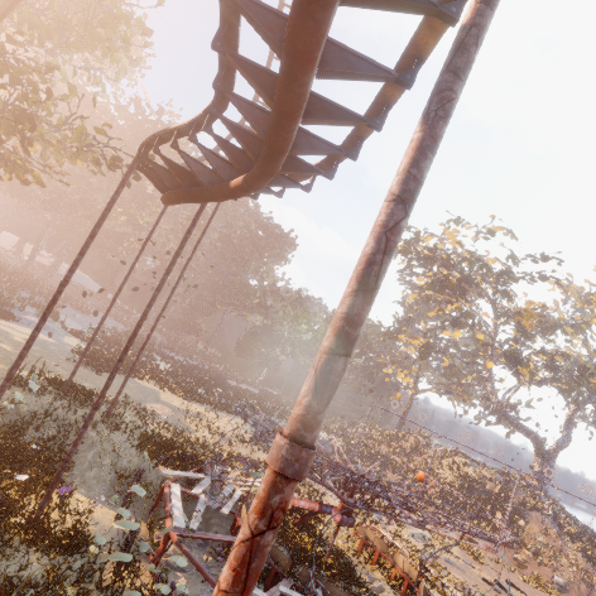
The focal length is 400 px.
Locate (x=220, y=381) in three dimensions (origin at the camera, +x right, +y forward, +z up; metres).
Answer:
(-8.38, 44.81, -9.12)

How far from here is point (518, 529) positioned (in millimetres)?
32813

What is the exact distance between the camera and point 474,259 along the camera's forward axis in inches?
1393

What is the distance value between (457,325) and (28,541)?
38.7 m

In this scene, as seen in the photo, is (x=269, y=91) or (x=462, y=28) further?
(x=269, y=91)

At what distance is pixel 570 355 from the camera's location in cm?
3751

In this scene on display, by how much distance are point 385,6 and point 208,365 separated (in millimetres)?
58361

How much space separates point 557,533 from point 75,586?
129ft

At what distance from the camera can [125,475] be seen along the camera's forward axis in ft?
49.6

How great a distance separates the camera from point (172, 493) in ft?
43.4

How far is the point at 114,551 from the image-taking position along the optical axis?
11.0 m

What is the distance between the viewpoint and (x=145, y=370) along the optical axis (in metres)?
31.3

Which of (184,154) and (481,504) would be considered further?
(481,504)

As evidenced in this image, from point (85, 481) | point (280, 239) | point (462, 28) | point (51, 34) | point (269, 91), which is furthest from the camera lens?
point (280, 239)

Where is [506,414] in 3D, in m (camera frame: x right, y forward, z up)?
(21.38, 40.62, -11.85)

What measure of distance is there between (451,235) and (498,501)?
23.9 metres

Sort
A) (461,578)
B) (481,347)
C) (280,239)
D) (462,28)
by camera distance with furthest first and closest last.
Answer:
(280,239) > (481,347) > (461,578) > (462,28)

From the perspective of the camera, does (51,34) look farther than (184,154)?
Yes

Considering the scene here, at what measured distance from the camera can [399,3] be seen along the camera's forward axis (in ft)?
10.5

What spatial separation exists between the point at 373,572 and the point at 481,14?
60.3 feet

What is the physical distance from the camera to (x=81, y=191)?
187ft

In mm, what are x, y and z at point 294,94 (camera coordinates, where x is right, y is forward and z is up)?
(-22, 4008, 2049)

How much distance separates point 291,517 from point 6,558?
11.0 meters
